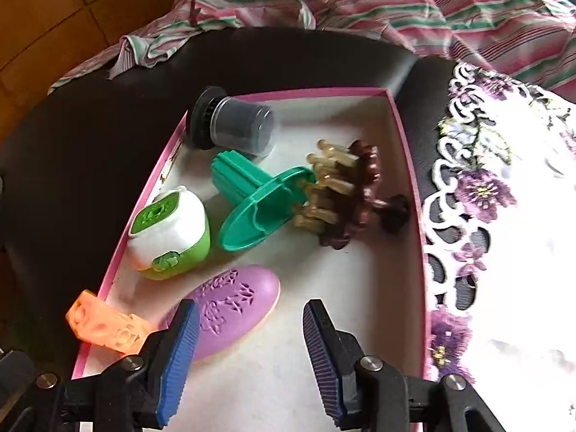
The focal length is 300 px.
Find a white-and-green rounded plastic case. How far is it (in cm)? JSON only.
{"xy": [170, 235], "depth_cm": 16.0}
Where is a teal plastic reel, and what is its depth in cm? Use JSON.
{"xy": [257, 204], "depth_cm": 17.5}
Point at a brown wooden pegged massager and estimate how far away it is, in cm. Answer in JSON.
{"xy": [346, 199], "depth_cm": 14.3}
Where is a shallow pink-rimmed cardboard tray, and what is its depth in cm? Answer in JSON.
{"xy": [404, 161], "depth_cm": 17.1}
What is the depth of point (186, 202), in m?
0.174
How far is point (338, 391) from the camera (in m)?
0.070
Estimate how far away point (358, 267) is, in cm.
17.0
